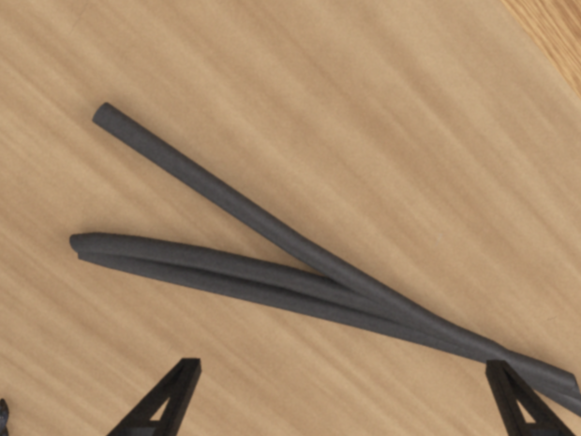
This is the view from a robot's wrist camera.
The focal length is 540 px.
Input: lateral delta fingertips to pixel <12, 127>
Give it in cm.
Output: 8.2 centimetres left
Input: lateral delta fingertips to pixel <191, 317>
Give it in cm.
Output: 4.3 centimetres left
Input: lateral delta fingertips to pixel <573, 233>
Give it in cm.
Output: 5.9 centimetres right
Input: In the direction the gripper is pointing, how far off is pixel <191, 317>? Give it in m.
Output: 0.024 metres
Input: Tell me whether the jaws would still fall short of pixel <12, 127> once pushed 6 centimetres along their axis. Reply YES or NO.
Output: NO
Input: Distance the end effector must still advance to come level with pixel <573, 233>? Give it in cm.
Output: 1.9 centimetres
